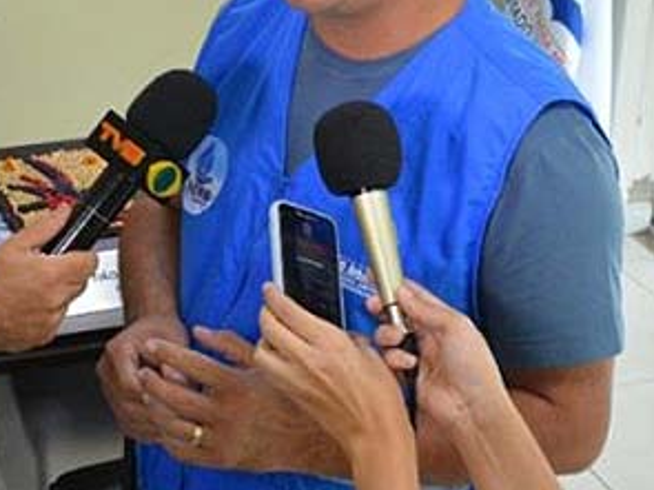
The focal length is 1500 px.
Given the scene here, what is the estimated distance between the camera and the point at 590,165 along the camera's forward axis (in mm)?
1544

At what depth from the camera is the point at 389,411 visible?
129 centimetres

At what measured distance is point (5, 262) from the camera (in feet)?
5.26

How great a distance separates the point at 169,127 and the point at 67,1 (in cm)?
252

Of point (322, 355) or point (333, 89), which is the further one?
point (333, 89)

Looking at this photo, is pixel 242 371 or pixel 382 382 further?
pixel 242 371

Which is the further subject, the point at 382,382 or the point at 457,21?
the point at 457,21

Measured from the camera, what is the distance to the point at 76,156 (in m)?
3.01

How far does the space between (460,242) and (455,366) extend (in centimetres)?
20

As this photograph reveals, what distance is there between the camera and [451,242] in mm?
1539

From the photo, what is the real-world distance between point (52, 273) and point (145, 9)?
2.62m

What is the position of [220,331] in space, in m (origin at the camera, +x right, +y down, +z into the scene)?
(-0.12, 0.09, 1.66)

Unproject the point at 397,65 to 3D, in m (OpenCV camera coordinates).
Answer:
(0.07, -0.19, 1.61)

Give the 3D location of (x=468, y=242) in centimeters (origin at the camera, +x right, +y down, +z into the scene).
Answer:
(14, 0, 153)

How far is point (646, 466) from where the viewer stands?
11.8 ft

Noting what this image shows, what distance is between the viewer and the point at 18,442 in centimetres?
261

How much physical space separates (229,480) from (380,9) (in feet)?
1.76

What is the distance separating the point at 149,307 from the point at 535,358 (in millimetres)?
477

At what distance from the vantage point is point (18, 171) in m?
2.89

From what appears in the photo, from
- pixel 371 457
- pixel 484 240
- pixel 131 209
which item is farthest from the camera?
pixel 131 209

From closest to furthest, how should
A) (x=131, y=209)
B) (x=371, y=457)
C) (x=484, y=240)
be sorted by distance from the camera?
(x=371, y=457) → (x=484, y=240) → (x=131, y=209)

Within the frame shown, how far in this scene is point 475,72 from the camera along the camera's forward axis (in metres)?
1.57

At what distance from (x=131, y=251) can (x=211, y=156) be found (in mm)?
201
